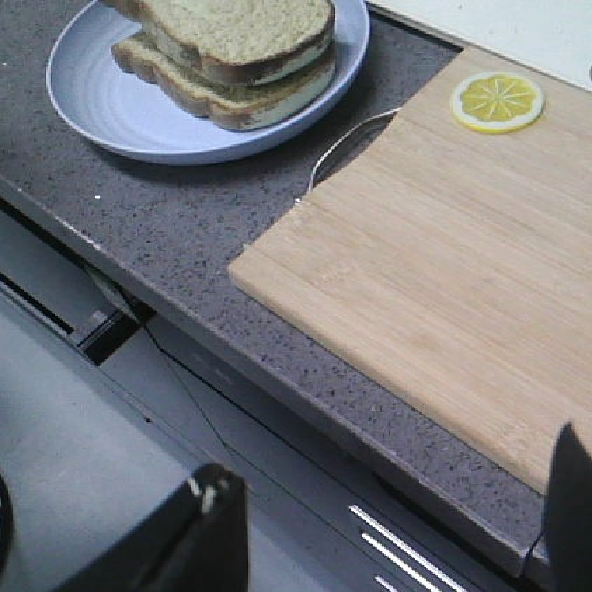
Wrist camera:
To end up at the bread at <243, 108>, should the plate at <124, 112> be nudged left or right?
Right
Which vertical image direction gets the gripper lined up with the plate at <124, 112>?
Up
